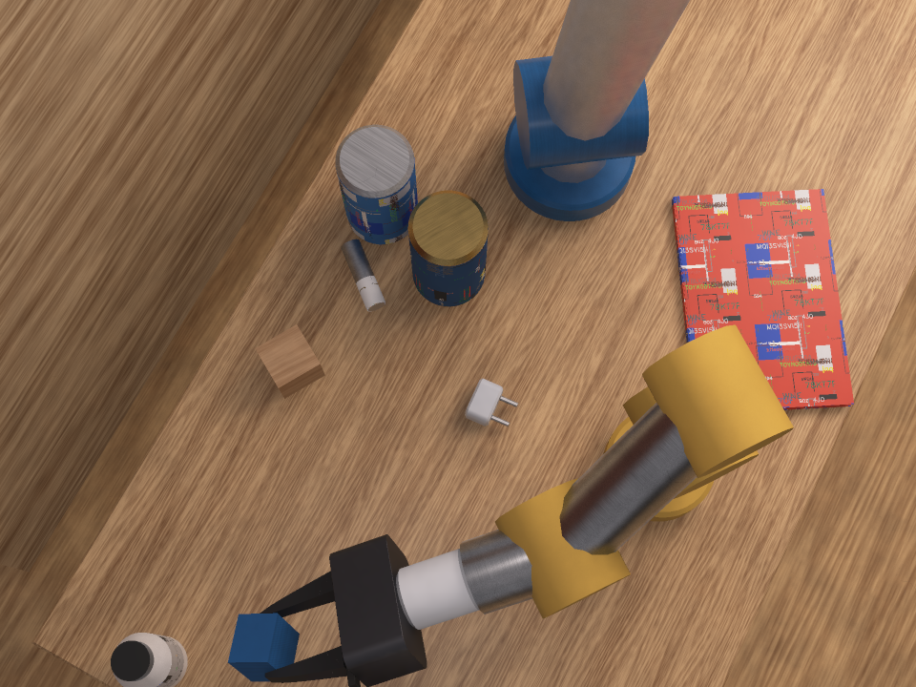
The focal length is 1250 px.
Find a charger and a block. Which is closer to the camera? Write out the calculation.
Charger: pixel (487, 404), depth ≈ 108.7 cm
Block: pixel (262, 645), depth ≈ 92.6 cm
Comparison: 92.6 < 108.7
Closer: block
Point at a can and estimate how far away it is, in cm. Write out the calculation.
Location: (377, 182)
Edge pixels: (341, 192), (415, 177)
Apparent size = √((415 - 341)² + (192 - 177)²) = 76 px
Physical size ≈ 6.3 cm
Distance from the camera = focal length × physical size / apparent size = 1250 × 6.3 / 76 = 103.6 cm
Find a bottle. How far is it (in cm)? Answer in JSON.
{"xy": [149, 661], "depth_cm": 95.0}
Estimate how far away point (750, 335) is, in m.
1.115
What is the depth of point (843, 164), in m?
1.170
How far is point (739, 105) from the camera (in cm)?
118.5
